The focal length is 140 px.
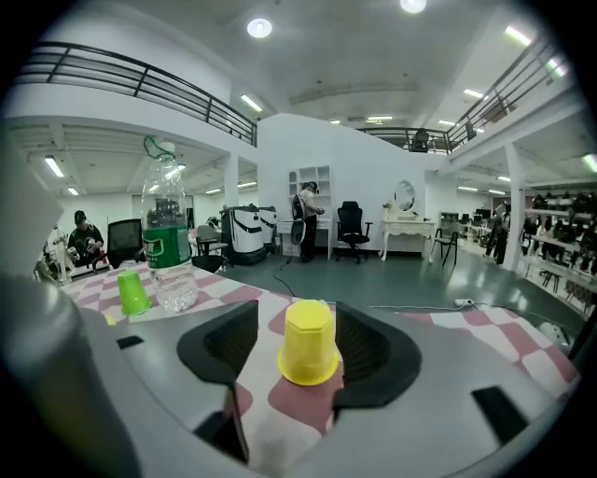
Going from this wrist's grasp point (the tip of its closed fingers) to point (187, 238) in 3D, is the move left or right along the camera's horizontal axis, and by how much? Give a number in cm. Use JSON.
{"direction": "left", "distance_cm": 20.6}

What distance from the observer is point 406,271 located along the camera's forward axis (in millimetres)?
1897

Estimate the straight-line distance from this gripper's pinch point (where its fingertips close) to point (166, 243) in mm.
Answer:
234

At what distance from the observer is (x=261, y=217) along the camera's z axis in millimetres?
2934

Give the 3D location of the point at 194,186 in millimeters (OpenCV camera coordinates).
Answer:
(-4110, -1977, 4897)

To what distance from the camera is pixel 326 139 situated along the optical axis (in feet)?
8.98

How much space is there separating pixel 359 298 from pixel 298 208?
1663mm

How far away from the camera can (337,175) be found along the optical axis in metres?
2.80

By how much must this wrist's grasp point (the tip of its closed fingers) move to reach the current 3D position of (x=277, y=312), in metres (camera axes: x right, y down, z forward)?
(-0.025, 0.088, 0.130)

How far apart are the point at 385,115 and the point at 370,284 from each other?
7643 mm

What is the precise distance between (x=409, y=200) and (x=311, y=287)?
2.59m

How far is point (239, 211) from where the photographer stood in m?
2.38

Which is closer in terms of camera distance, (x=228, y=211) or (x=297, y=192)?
(x=228, y=211)

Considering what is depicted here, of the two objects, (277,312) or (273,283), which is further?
(273,283)

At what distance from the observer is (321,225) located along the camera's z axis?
104.66 inches

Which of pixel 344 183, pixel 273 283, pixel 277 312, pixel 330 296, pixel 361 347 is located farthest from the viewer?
pixel 344 183

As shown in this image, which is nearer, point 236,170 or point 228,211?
point 228,211

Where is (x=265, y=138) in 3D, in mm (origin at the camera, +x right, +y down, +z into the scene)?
(-802, -2591, 3346)

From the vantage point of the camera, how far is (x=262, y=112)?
5.03 metres

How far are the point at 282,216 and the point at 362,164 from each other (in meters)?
2.12

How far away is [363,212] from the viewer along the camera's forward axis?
2.73 meters

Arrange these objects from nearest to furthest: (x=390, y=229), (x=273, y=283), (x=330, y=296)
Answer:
(x=330, y=296) → (x=273, y=283) → (x=390, y=229)

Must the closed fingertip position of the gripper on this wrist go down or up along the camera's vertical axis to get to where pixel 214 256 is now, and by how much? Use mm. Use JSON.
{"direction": "down", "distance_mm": 205}

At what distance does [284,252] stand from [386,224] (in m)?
2.12

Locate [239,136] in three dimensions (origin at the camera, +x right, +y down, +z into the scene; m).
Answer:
(-1.472, -2.581, 3.149)

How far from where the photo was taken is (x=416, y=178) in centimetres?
223.7

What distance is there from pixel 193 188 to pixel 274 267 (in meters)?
5.23
